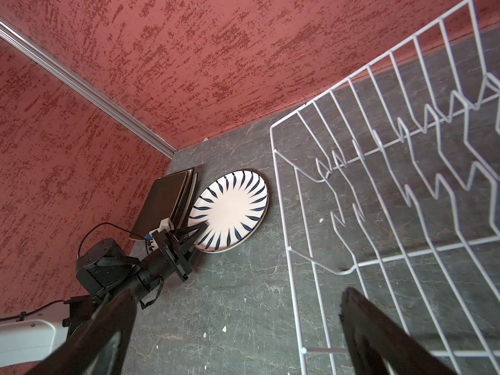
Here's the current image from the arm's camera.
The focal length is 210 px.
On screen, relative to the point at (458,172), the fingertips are lower.
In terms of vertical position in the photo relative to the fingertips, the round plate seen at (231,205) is further up.
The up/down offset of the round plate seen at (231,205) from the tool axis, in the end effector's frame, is 18 cm down.
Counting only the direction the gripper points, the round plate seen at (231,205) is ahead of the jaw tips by 35 cm.
